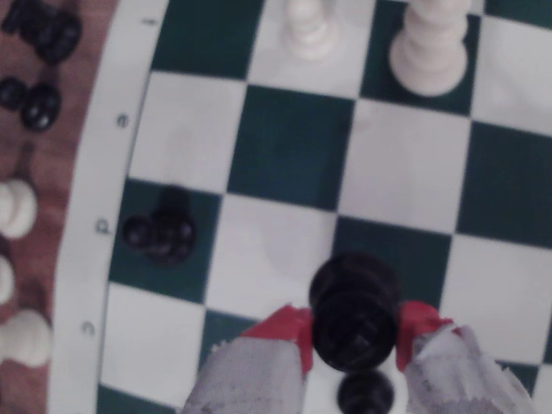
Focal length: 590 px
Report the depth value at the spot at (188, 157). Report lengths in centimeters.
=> 19.6 cm, roughly.
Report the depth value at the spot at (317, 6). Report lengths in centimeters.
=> 16.5 cm, roughly.
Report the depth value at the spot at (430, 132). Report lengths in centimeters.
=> 18.3 cm, roughly.
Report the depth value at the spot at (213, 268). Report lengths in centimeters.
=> 19.2 cm, roughly.
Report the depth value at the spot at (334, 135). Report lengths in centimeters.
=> 18.8 cm, roughly.
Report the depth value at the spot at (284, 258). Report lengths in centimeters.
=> 18.8 cm, roughly.
